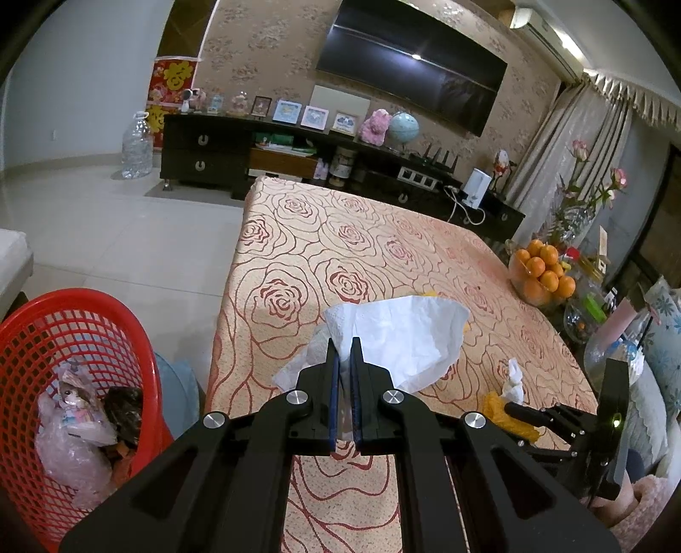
### what depth is the white tissue at [400, 336] at
Give it in centimetres. Number only.
14.8

### Estimate depth: the surface at [499, 93]. Give it in centimetres. Number only.
136.8

### Estimate the camera's range to the surface at [240, 359]. Give it in centimetres. Number only.
21.7

### Which one is deeper in the image, the surface at [481, 121] or the surface at [374, 74]?
surface at [481, 121]

### camera to the surface at [133, 372] distance pls
Give it in centimetres. Number only.
16.5

### What distance separates the surface at [454, 255] from the camera in centimetres? Number only.
56.5

### Measure the surface at [481, 121] to the white tissue at [400, 336], straight line. Give it in centimetres. Number only.
201.8

### Does the surface at [447, 409] lie beyond 10 centimeters of the camera?
yes

